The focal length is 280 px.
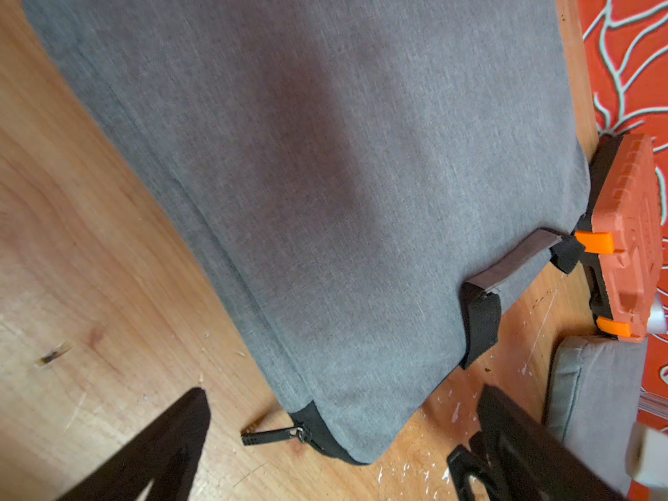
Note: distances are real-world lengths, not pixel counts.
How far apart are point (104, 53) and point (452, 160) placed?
0.616 feet

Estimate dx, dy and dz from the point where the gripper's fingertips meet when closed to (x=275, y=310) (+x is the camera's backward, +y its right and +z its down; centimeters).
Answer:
(-5.6, -3.3, -1.8)

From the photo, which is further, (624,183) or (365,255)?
(624,183)

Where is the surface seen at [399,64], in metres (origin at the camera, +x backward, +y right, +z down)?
(-0.162, 0.039, -0.102)

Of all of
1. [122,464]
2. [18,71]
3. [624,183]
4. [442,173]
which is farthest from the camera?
[624,183]

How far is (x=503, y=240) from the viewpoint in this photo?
0.225 m

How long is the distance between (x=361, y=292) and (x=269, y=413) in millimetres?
90

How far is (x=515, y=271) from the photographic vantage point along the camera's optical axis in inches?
8.50

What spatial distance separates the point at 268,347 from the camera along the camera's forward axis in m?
0.158

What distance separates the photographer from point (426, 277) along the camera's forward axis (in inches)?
7.17

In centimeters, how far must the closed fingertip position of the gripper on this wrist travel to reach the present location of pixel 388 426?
12.1

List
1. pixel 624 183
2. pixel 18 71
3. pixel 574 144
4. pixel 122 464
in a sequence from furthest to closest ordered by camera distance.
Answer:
pixel 624 183
pixel 574 144
pixel 18 71
pixel 122 464

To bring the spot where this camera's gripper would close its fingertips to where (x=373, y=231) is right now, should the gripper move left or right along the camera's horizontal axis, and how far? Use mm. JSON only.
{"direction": "right", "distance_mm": 21}

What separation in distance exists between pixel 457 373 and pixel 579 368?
0.713ft

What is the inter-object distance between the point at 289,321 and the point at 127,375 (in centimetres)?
7.8

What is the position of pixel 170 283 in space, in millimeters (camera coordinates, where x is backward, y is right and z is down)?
(-141, -82, 15)

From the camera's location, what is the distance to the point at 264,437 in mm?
168

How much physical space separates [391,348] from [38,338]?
0.561 ft

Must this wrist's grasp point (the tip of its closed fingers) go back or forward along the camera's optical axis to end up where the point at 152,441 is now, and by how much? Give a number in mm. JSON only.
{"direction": "back", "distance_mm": 25}

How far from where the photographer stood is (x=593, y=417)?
0.390 m

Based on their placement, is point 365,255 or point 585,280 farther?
point 585,280

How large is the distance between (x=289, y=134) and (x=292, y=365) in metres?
0.118

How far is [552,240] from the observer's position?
0.794 feet

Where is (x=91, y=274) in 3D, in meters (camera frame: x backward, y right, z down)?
(-0.125, -0.107, 0.010)

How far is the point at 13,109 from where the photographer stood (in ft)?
0.358

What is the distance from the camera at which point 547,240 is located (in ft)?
0.796
